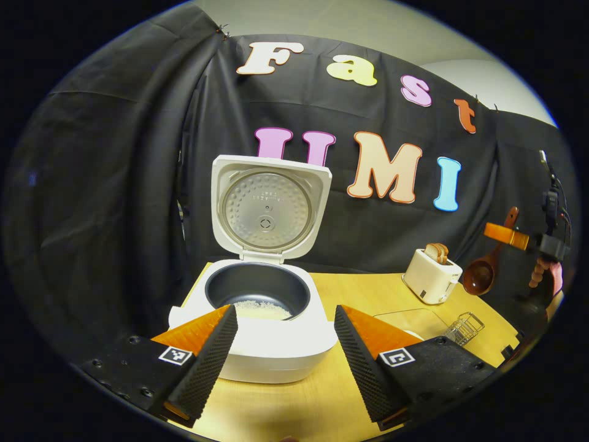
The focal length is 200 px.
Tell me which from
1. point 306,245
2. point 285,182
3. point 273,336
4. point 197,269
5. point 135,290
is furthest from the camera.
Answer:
point 197,269

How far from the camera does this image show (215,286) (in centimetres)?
34.1

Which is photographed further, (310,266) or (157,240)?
(310,266)

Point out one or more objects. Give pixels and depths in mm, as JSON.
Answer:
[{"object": "lid", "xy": [265, 209], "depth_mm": 379}]

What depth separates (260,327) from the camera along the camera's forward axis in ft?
0.646

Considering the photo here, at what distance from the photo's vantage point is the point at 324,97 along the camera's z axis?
0.617 metres

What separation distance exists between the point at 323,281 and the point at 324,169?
46.8 centimetres

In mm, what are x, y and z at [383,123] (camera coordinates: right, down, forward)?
(363, -448, 644)

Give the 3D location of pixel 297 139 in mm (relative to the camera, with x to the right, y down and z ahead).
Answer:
(14, -345, 670)

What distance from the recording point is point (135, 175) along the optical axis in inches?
17.25

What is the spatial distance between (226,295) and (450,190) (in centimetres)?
99.6

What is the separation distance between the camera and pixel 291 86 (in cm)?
60.5

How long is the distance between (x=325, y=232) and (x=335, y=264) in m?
0.179

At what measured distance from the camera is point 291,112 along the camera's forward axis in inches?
25.17

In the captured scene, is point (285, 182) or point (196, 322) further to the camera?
point (285, 182)

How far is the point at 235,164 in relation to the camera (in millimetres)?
327

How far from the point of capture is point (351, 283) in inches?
25.75

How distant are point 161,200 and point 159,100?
0.396m
